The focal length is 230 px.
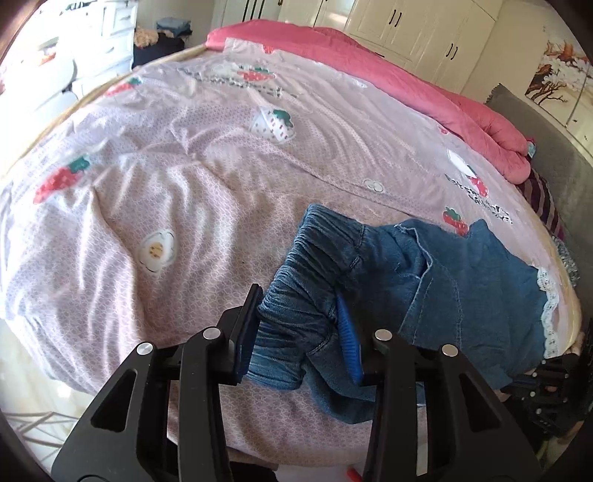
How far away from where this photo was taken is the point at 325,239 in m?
0.12

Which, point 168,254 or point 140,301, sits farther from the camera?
point 168,254

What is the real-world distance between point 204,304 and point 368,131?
38.0cm

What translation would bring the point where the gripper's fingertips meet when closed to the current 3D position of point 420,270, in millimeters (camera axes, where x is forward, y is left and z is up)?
(16, -90, 10)

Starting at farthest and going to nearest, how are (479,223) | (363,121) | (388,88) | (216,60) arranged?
(388,88) > (216,60) > (363,121) > (479,223)

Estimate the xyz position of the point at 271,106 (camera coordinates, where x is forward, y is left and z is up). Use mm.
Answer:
(295, 37, 190)

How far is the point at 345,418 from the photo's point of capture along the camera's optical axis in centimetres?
9.4

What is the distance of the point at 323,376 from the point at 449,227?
0.927 ft

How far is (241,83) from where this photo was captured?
356 mm

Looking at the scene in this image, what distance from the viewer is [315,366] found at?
9.9cm

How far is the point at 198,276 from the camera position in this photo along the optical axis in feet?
0.46

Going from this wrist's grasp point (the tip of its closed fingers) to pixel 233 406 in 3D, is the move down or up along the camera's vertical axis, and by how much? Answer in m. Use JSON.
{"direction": "down", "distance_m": 0.069}

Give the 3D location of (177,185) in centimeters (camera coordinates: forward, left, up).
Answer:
(17.1, 10.0, 4.3)

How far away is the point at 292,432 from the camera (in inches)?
4.28

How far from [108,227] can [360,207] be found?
0.23 meters

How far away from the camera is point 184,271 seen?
13.8 cm

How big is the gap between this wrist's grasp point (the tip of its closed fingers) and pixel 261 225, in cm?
6.7

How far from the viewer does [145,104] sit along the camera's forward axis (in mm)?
229

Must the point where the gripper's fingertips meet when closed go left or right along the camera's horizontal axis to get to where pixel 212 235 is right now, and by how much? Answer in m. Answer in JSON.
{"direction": "left", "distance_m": 0.060}

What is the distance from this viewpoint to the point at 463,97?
0.85m

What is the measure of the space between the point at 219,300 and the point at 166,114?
9.65 inches

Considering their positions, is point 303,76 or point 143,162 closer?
point 143,162

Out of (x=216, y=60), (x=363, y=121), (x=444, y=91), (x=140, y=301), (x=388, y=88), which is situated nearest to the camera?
(x=140, y=301)

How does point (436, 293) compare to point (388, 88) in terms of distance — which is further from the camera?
point (388, 88)

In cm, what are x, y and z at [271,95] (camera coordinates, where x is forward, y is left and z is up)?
(35.1, 4.5, 25.3)

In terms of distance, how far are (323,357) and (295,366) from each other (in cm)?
1.5

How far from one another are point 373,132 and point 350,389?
39.8cm
